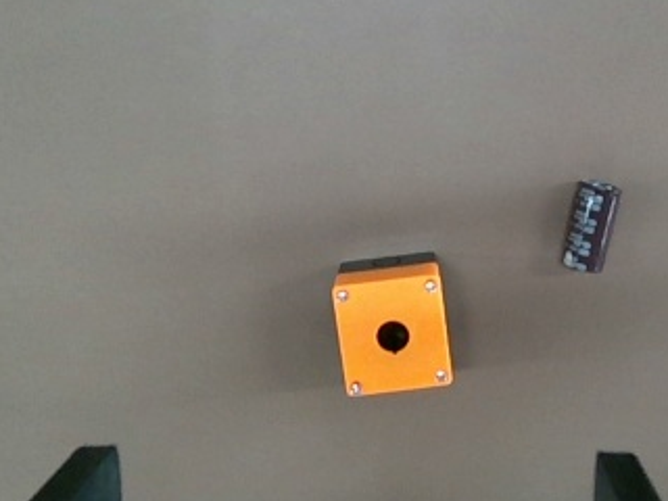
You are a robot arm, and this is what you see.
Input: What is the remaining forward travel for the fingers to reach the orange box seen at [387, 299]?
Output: 14.4in
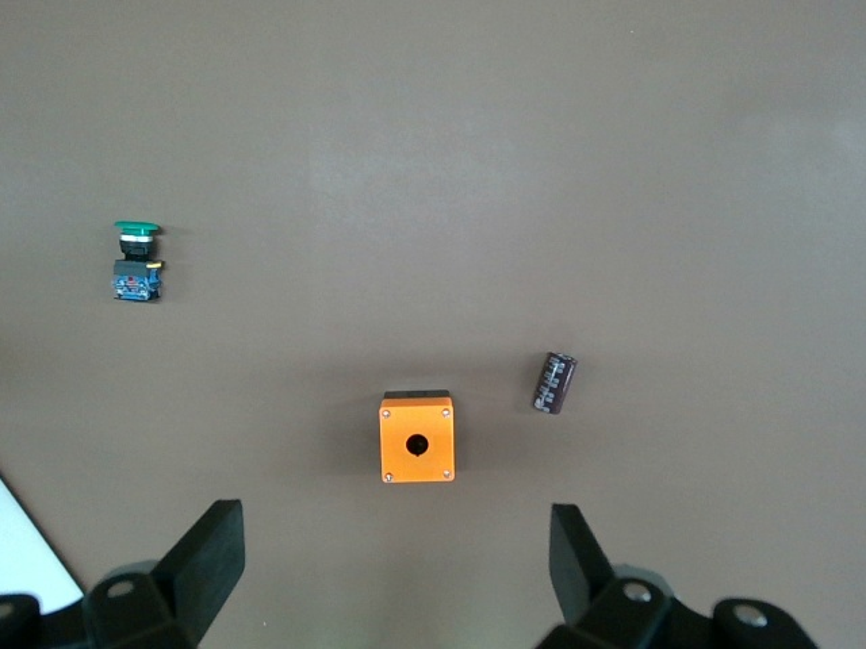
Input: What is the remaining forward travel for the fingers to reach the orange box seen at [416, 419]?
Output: 13.5in
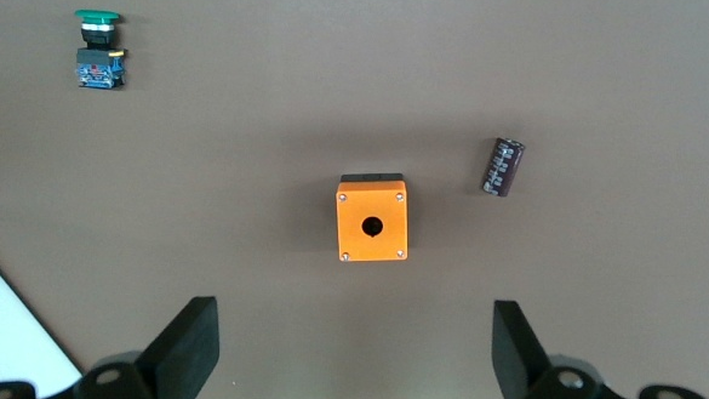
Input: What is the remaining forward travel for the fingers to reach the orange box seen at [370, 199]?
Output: 12.4in
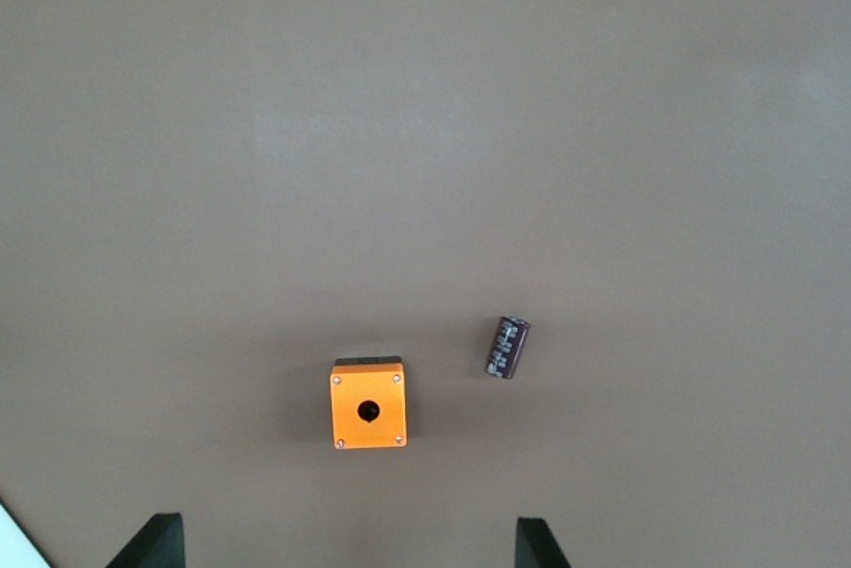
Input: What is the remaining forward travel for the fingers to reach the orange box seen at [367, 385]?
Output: 15.2in
